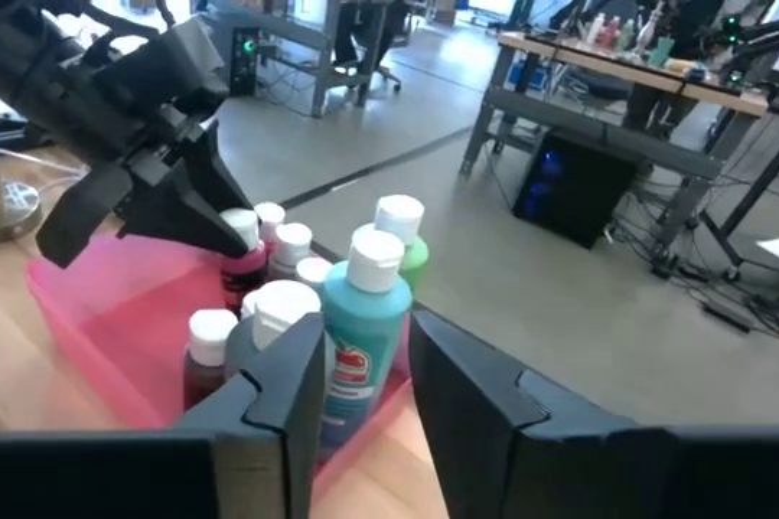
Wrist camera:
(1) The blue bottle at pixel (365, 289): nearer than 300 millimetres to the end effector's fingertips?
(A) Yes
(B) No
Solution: A
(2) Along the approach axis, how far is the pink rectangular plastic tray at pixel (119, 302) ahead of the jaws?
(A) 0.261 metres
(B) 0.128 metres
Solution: A
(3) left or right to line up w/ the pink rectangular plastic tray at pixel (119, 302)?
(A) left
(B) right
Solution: A
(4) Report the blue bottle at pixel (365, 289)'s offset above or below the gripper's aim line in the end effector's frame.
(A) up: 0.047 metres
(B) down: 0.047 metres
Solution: B
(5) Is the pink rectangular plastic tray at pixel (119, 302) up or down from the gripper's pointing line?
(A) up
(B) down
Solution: B
